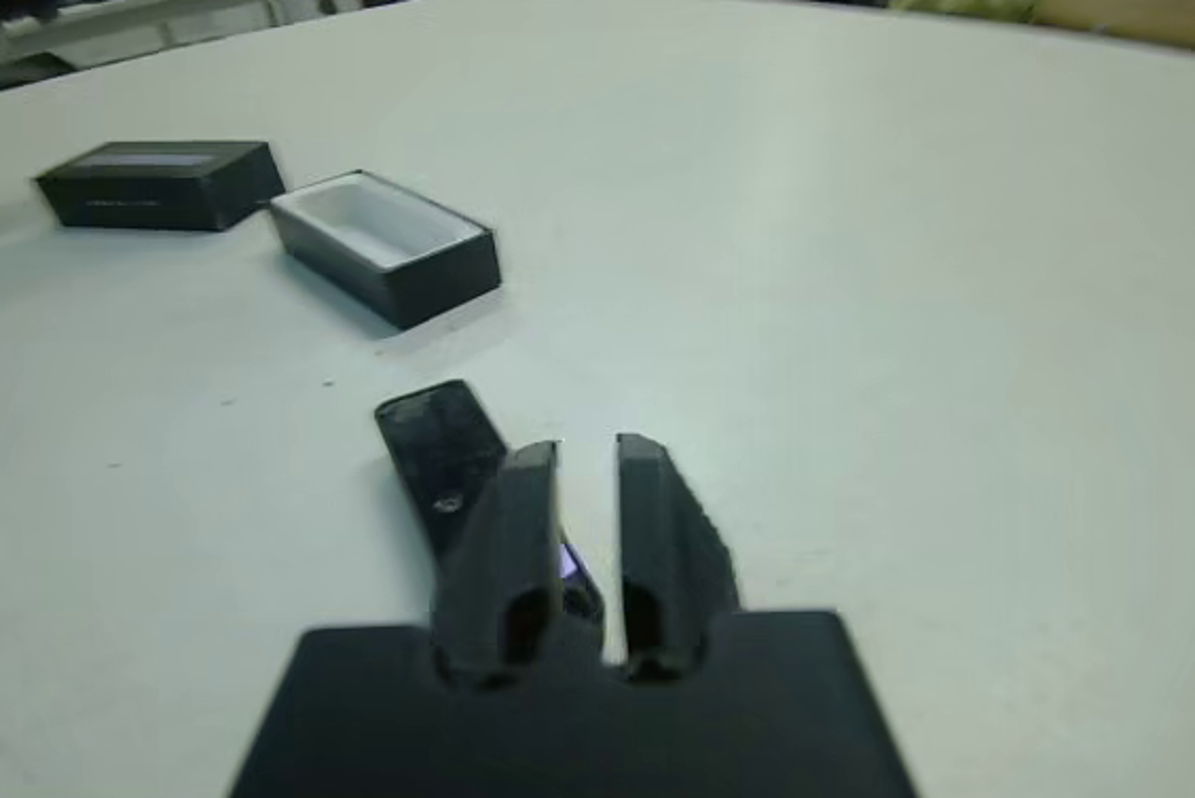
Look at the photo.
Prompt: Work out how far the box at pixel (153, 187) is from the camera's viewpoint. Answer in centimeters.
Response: 30.6 centimeters.

